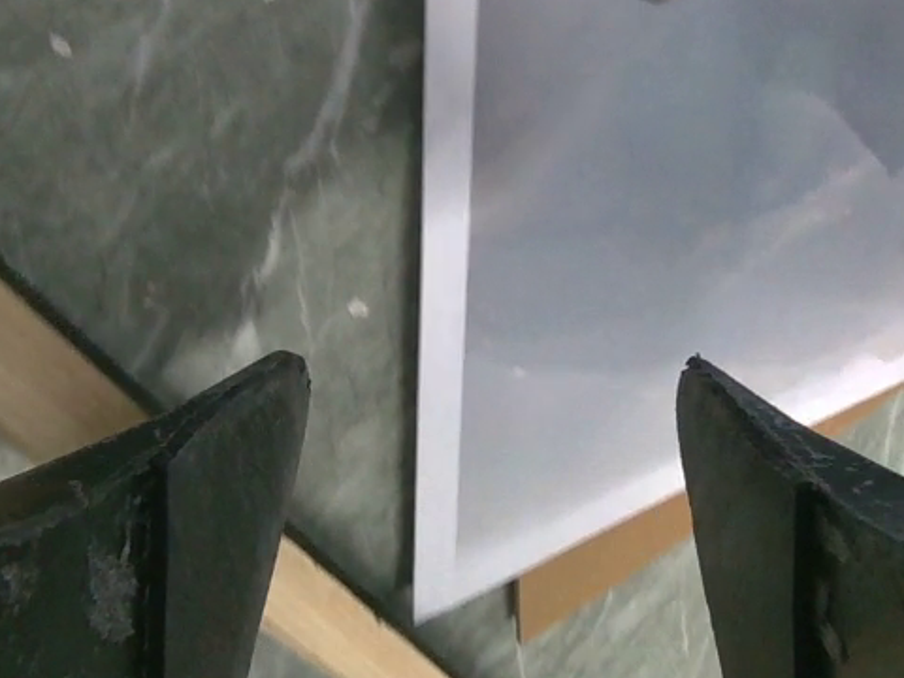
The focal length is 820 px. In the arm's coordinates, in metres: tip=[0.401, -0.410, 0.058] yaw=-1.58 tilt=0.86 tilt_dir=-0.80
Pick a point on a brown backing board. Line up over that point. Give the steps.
Brown backing board: pixel (571, 581)
Where the gripper would land: (381, 308)
Error right in the picture ~ 0.059 m
Error up in the picture ~ -0.101 m
Picture right, in the arm's axes = (cos(yaw), sin(yaw)) = (cos(-1.58), sin(-1.58)) = (-0.009, -1.000)
Picture up, in the arm's axes = (-sin(yaw), cos(yaw)) = (1.000, -0.009)
Move = error right * picture right + error up * picture up = 0.059 * (-0.009, -1.000) + (-0.101) * (1.000, -0.009) = (-0.102, -0.058) m
Target = tip + move = (0.401, -0.410) + (-0.102, -0.058) = (0.299, -0.468) m
Length of the move = sqrt((-0.102)**2 + (-0.058)**2) = 0.117 m
Lined up to begin with (within 0.02 m)? 0.117 >= 0.02, so no
